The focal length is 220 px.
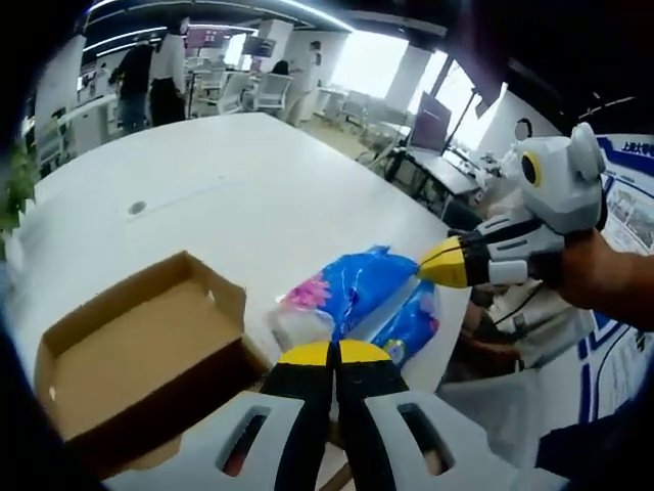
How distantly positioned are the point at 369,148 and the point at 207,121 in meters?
2.003

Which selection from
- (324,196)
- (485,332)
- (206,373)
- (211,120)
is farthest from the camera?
(211,120)

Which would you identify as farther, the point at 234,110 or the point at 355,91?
the point at 355,91

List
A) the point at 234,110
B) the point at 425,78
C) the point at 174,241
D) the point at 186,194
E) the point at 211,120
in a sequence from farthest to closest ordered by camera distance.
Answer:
1. the point at 425,78
2. the point at 234,110
3. the point at 211,120
4. the point at 186,194
5. the point at 174,241

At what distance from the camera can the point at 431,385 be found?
0.253m

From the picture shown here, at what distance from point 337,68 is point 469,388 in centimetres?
547.4

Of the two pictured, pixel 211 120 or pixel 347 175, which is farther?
pixel 211 120

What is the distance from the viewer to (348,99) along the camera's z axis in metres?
3.860

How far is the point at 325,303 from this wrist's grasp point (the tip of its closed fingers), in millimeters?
16

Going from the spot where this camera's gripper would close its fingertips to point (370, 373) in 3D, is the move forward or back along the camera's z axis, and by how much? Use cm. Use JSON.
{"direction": "back", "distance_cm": 5.4}

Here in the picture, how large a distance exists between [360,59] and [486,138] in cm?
314.5

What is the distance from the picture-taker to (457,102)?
2971 mm

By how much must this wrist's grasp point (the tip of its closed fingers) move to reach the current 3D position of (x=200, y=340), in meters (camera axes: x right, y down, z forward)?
(-0.115, 0.033, 0.024)

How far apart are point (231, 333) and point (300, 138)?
31.35 inches

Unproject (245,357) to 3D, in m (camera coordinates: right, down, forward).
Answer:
(-0.084, 0.107, 0.170)

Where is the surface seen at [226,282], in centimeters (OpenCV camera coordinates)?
(-9.6, 3.4, 17.2)

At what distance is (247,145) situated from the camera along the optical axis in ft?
1.980

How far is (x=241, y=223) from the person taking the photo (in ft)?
1.205

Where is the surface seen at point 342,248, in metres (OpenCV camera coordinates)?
(0.015, 0.008, 0.407)

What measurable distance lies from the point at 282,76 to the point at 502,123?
381.3 centimetres

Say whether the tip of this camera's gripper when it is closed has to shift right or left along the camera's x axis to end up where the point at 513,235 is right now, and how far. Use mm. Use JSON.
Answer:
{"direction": "right", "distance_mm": 161}

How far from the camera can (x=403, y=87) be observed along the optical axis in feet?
11.396

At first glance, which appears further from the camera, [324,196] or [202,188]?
[324,196]

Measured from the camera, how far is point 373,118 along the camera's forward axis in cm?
386.6

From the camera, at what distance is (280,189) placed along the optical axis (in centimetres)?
47.9

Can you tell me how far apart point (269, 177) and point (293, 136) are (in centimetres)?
37.4

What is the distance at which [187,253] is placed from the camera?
231mm
